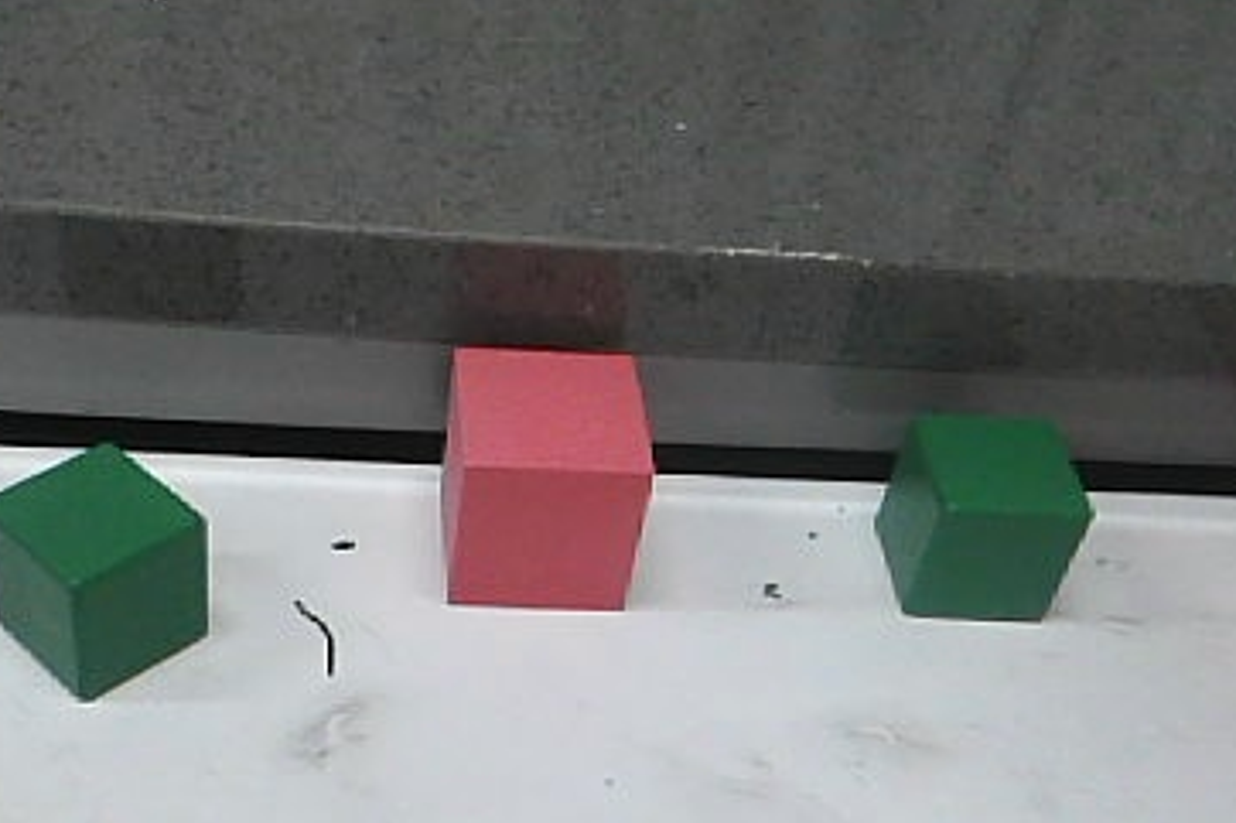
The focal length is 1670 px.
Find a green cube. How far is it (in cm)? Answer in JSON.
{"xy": [93, 551], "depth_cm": 47.8}
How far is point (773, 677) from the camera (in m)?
0.536
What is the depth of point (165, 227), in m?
0.524
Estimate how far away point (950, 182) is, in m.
0.578
